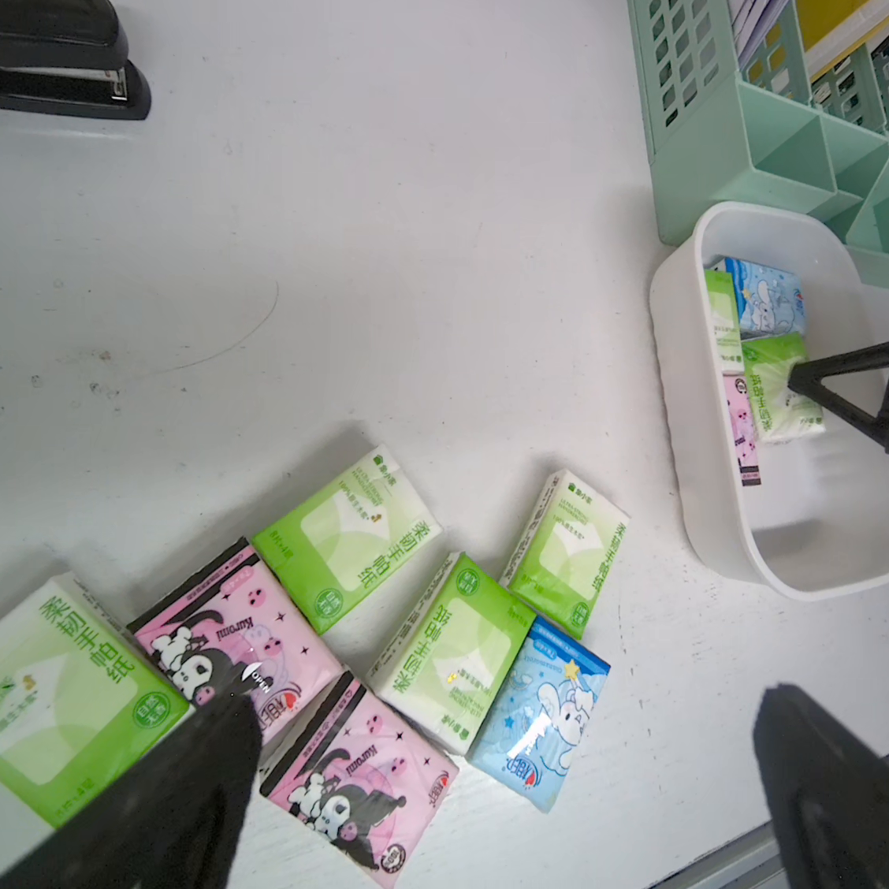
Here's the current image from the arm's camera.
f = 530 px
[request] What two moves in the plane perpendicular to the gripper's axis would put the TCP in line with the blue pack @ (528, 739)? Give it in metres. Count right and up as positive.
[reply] 0.009, -0.170
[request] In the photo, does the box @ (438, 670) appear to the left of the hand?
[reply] yep
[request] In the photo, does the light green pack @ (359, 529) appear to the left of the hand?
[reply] yep
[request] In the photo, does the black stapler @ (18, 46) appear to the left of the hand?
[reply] yep
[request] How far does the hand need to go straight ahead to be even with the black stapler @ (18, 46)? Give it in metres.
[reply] 0.214
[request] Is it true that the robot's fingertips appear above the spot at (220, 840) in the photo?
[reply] yep
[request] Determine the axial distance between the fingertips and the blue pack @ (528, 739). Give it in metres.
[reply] 0.106
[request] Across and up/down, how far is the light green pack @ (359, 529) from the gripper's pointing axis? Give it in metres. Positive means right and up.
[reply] -0.073, -0.074
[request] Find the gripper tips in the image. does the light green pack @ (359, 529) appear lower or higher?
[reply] higher
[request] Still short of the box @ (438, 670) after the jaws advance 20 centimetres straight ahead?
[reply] nope
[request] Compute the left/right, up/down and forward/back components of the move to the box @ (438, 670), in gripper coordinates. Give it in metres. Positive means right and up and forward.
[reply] -0.035, -0.131, 0.114
